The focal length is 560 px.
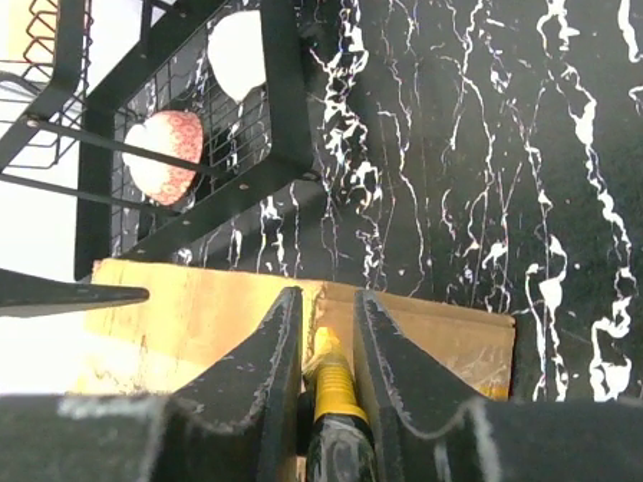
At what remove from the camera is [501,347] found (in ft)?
1.150

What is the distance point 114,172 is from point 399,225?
53.5 cm

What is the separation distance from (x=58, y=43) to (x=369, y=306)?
0.338 meters

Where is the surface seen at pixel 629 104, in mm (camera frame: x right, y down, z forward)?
(189, -84, 335)

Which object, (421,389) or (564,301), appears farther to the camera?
(564,301)

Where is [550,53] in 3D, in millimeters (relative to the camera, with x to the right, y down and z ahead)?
(158, -129, 380)

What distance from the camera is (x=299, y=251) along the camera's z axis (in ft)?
1.748

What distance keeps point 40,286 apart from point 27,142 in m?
0.218

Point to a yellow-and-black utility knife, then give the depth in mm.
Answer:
[338,396], 104 mm

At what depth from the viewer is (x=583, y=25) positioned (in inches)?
14.42

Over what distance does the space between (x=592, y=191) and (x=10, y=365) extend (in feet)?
2.559

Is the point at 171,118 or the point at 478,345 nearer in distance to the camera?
the point at 478,345

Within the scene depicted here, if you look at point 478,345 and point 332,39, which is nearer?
point 478,345

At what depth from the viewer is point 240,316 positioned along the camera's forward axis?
280 millimetres

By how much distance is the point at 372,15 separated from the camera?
0.521 metres

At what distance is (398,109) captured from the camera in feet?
1.555

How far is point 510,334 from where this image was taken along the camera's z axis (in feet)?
1.180

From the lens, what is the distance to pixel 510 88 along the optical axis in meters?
0.398
